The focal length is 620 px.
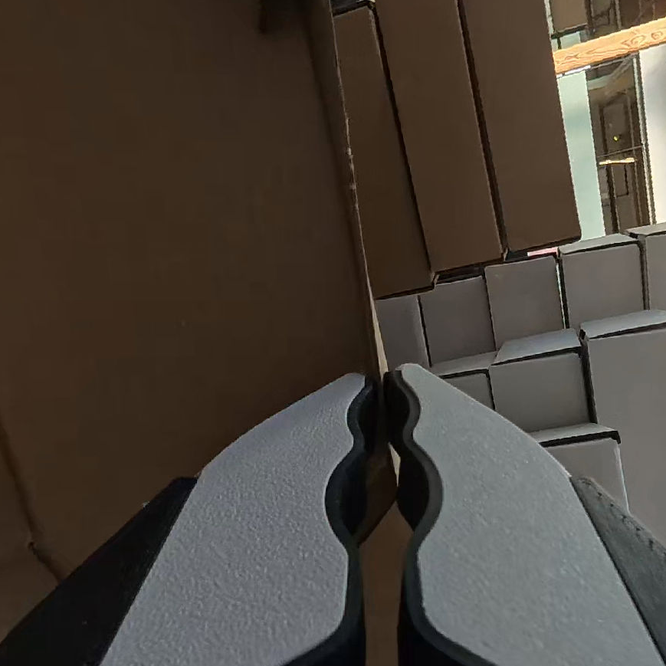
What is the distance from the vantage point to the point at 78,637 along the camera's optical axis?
0.227 feet

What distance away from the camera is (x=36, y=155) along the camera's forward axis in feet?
0.500

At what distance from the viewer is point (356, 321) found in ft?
0.466

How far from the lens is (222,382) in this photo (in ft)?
0.497

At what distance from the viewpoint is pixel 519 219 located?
34.3cm

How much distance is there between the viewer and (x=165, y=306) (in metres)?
0.151

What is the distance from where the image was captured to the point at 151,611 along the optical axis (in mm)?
72

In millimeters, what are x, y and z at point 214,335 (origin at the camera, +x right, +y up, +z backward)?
(-27, -2, -150)

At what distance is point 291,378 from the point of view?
14.8cm

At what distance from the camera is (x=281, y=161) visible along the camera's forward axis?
0.142m
